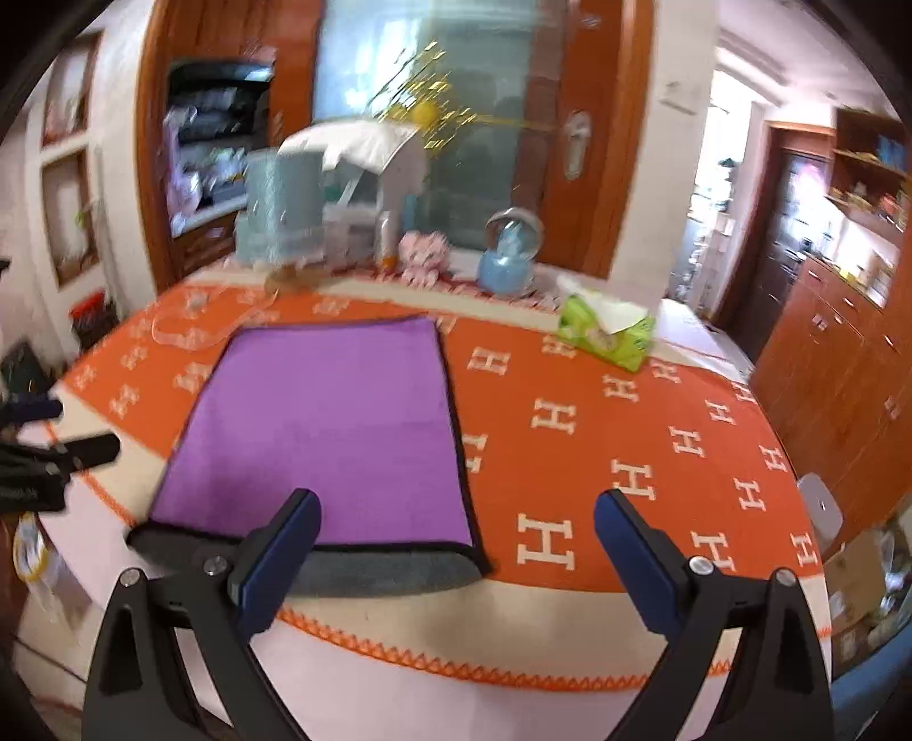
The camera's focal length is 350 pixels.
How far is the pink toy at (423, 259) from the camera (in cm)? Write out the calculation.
True span ~ 8.6 cm
Edge pixels: (400, 259), (448, 260)
Span in the image = sqrt((448 - 400)**2 + (260 - 259)**2) = 48 px
Depth = focal length * true span / span in the image = 350 * 8.6 / 48 = 62.7 cm
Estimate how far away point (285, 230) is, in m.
0.444
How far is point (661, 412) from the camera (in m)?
0.388
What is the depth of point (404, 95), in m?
0.593
